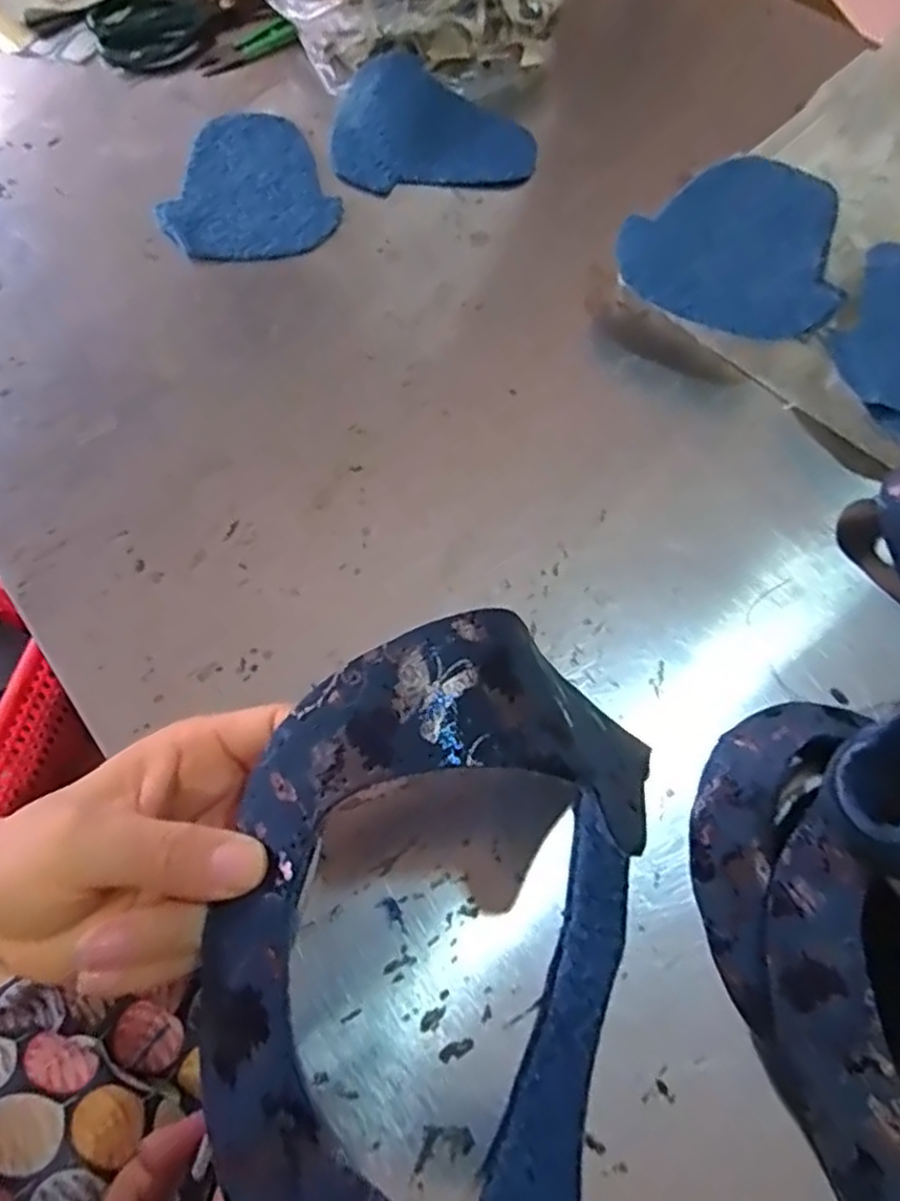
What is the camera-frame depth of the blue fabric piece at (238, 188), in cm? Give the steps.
Opposite edges: (155, 209), (342, 209)
True size across the line of sight: about 13.7 cm
Size in the image = 342 - 155 = 187 px
Focal length: about 710 px
Depth = focal length * true size / size in the image = 710 * 13.7 / 187 = 52.0 cm
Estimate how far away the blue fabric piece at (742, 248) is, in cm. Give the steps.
Opposite edges: (615, 245), (832, 245)
True size across the line of sight: about 13.3 cm
Size in the image = 832 - 615 = 217 px
Depth = focal length * true size / size in the image = 710 * 13.3 / 217 = 43.5 cm
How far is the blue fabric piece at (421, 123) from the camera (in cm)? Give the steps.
Opposite edges: (329, 141), (535, 141)
True size across the line of sight: about 15.6 cm
Size in the image = 535 - 329 = 206 px
Depth = focal length * true size / size in the image = 710 * 15.6 / 206 = 53.8 cm
